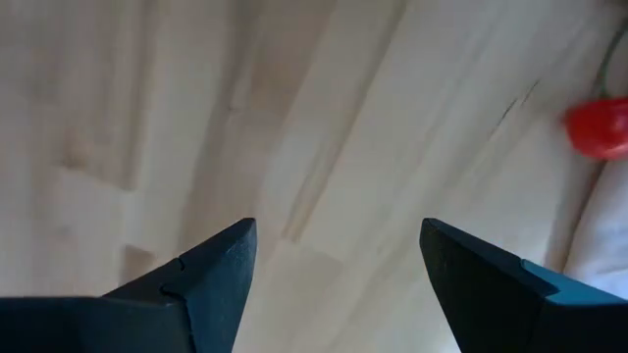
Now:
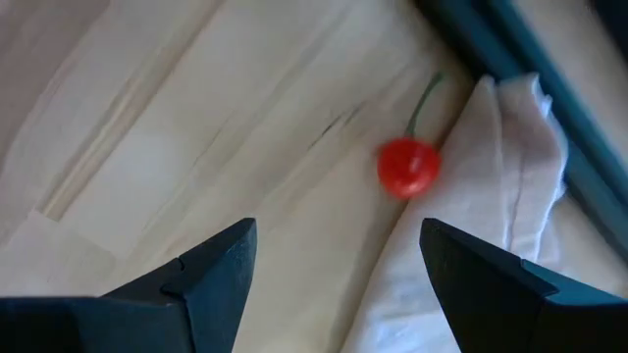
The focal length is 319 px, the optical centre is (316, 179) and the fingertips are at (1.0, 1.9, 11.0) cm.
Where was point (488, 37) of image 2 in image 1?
out of view
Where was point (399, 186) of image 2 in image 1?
[602, 148]
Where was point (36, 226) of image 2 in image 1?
[283, 249]
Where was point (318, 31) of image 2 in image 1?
[488, 22]
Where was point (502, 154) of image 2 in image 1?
out of view
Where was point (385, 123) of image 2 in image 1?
[568, 89]
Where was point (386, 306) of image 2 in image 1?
[599, 262]
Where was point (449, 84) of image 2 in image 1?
out of view
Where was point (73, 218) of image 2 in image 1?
[306, 238]
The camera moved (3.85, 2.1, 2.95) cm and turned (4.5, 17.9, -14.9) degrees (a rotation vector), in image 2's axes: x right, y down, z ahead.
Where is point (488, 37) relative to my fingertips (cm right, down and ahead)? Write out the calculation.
In image 1: out of view, so can't triangulate
Depth by eye ≈ 11.7 cm
Right of the camera = (x − centre x) × depth ÷ focal length = (488 − 316) × 11.7 ÷ 319 = 6.3 cm
Down from the camera = (y − centre y) × depth ÷ focal length = (37 − 179) × 11.7 ÷ 319 = -5.2 cm
Offset = (right, down, depth) − fingertips = (6.3, -5.2, 11.7) − (1.0, 1.9, 11.0) = (5.3, -7.1, 0.7) cm
Between the fingers? no
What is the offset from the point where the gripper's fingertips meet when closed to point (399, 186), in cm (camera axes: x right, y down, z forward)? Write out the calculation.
In image 1: (602, 148)
Lens distortion: small
Corrected for the turn = (602, 148) rotated by (-4.5, -17.9, 14.9) degrees = (455, 226)
Disparity in x = 455 − 399 = 56 px
Pixels from centre = 455 − 316 = 139 px
Depth = (focal length × move right − pixels from centre × move ahead) ÷ disparity = (319 × 3.85 − 139 × 2.95) ÷ 56 = (1228.15 − 410.05) ÷ 56 = 818.1 ÷ 56 = 14.6 cm
Right of the camera = (x − centre x) × depth ÷ focal length = (399 − 316) × 14.6 ÷ 319 = 3.8 cm
Down from the camera = (y − centre y) × depth ÷ focal length = (186 − 179) × 14.6 ÷ 319 = 0.3 cm
Offset = (right, down, depth) − fingertips = (3.8, 0.3, 14.6) − (1.0, 1.9, 11.0) = (2.8, -1.6, 3.6) cm
Between the fingers? no
